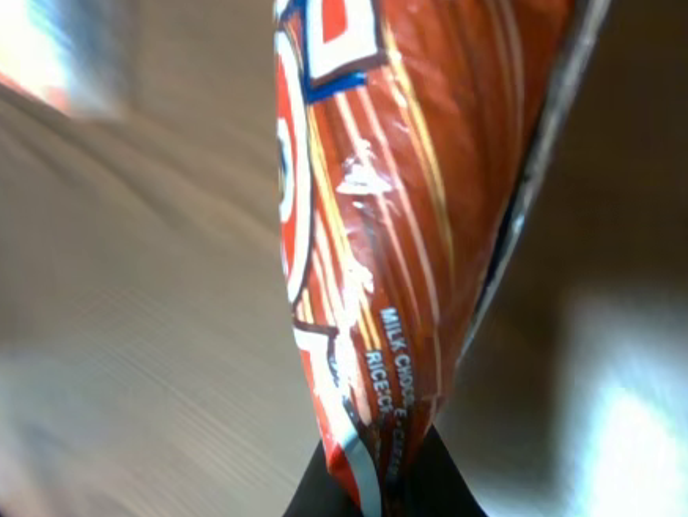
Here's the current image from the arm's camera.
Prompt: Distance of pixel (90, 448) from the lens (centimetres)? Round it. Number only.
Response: 32

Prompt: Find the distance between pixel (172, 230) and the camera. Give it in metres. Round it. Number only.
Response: 0.20

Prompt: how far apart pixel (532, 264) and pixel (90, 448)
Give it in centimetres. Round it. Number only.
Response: 31

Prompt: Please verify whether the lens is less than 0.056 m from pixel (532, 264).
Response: no

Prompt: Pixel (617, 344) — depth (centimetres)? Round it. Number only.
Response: 10

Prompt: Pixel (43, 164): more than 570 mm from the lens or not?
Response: no

